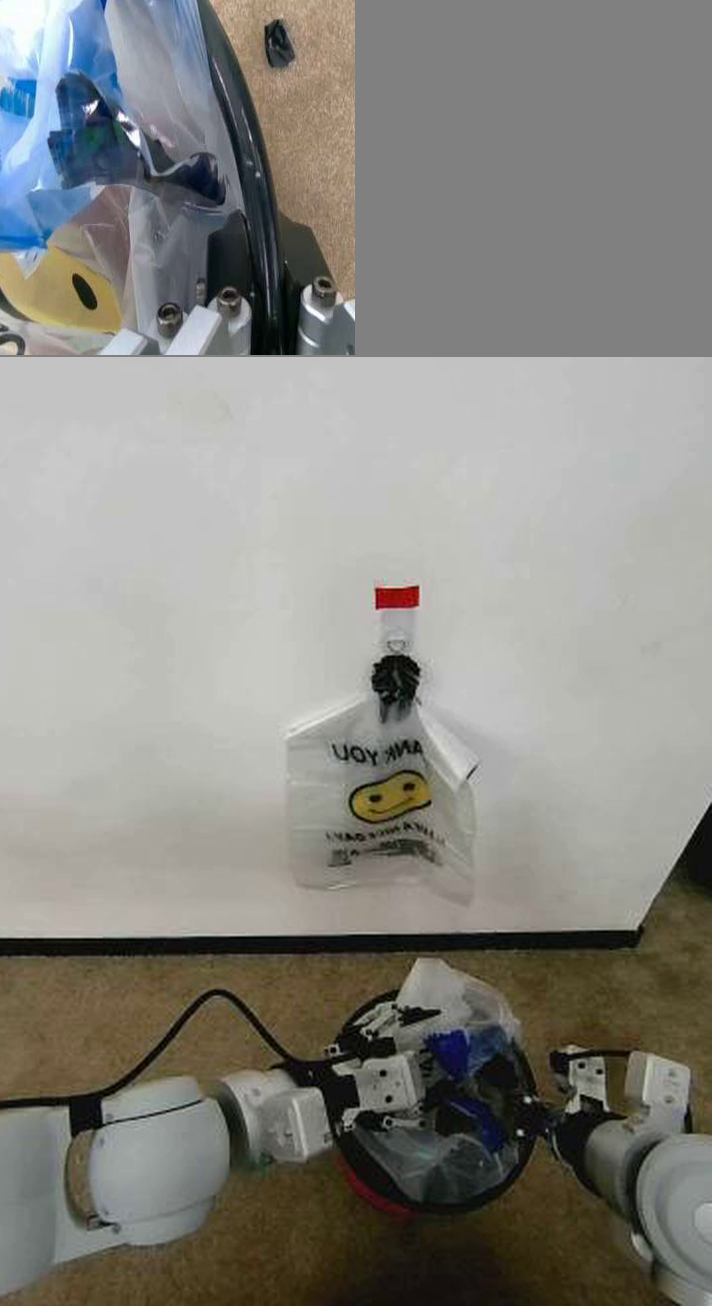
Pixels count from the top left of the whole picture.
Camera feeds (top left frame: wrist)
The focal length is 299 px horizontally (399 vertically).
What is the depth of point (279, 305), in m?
0.10
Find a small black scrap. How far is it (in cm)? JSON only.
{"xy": [277, 41], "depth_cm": 40.4}
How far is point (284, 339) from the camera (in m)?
0.10
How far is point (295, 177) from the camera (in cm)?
38.9
